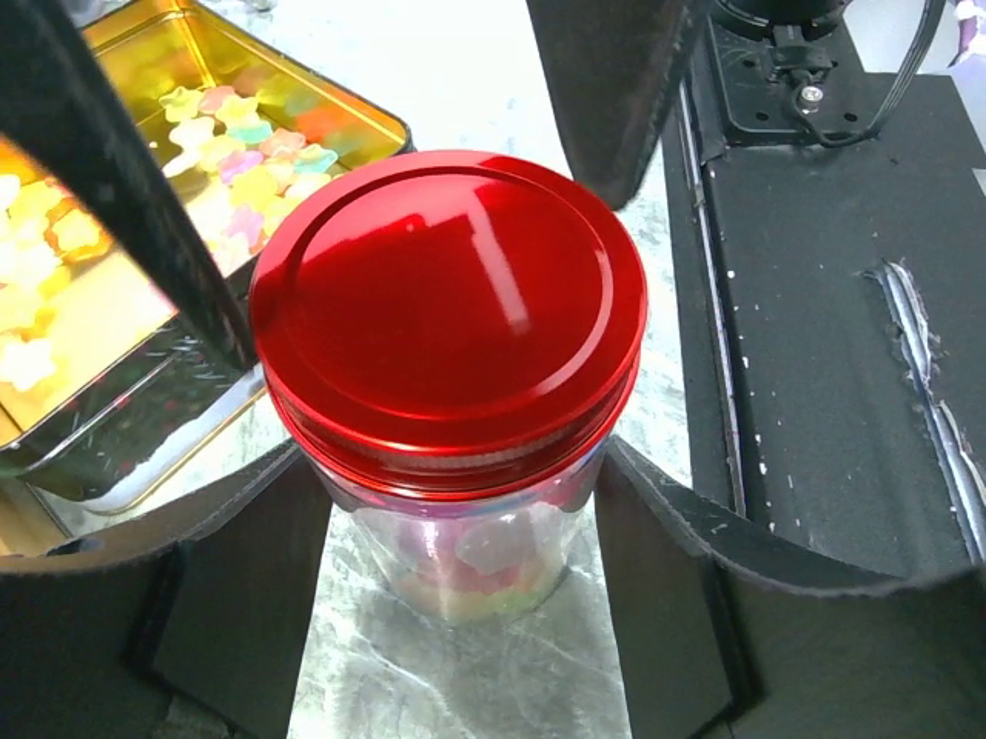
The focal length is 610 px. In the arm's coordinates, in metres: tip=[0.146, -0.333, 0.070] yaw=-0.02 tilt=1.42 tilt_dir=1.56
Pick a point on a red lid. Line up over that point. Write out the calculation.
Red lid: pixel (450, 299)
Spot straight below the gripper: (466, 444)
Error right in the picture ≈ 0.004 m
Error up in the picture ≈ -0.006 m, ignoring height (the point only appears above the landing spot because of the viewpoint)
Picture right, in the arm's axes = (cos(yaw), sin(yaw)) = (cos(-0.02), sin(-0.02)) = (1.000, -0.020)
Picture up, in the arm's axes = (-sin(yaw), cos(yaw)) = (0.020, 1.000)
Move = error right * picture right + error up * picture up = 0.004 * (1.000, -0.020) + (-0.006) * (0.020, 1.000) = (0.004, -0.006) m
New position = tip + move = (0.146, -0.333) + (0.004, -0.006) = (0.150, -0.339) m
Length of the move = sqrt(0.004^2 + (-0.006)^2) = 0.007 m
Lined up to begin with (within 0.02 m)? 0.007 < 0.02, so yes
